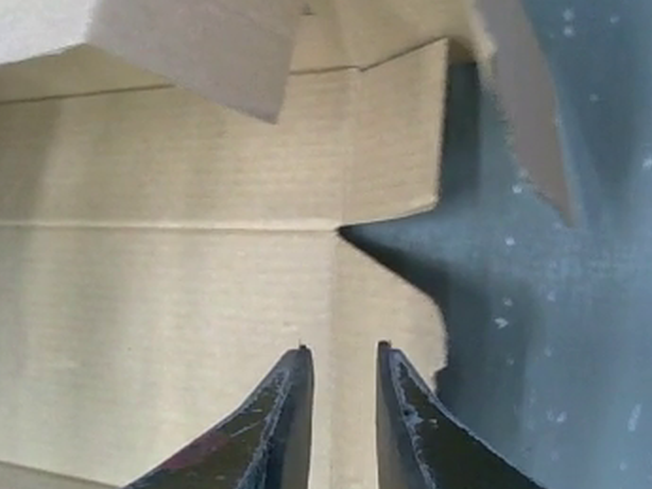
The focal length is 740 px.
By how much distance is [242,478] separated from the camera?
0.084 meters

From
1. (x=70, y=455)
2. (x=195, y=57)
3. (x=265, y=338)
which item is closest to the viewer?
(x=195, y=57)

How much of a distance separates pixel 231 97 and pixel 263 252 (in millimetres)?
90

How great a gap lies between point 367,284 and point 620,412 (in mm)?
76

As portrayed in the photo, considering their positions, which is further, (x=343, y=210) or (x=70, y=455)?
(x=70, y=455)

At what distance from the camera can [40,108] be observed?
0.273 m

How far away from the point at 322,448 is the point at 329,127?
0.096 m

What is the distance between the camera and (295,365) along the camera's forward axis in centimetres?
13.6

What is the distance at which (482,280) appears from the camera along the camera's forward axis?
7.91 inches

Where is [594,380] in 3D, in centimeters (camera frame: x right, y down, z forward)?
(6.9, 3.5, 18.6)

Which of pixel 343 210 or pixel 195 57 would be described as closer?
pixel 195 57

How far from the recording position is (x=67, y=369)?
0.259 meters

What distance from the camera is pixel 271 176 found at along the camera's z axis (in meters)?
0.228

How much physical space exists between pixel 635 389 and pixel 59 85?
20.7 centimetres

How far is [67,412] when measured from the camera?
0.847ft

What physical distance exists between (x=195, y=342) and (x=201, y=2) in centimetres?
12.8

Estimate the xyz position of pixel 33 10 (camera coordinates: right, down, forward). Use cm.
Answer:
(-5.2, -4.2, 13.6)

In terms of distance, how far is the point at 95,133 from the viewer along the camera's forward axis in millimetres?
260

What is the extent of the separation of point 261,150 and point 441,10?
0.247ft

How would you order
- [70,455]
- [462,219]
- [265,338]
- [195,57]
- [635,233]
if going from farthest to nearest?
1. [70,455]
2. [265,338]
3. [462,219]
4. [635,233]
5. [195,57]

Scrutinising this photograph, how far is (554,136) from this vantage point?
0.179m

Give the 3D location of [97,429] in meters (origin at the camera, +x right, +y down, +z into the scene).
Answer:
(-0.077, 0.063, 0.254)

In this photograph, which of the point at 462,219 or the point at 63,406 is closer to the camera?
the point at 462,219
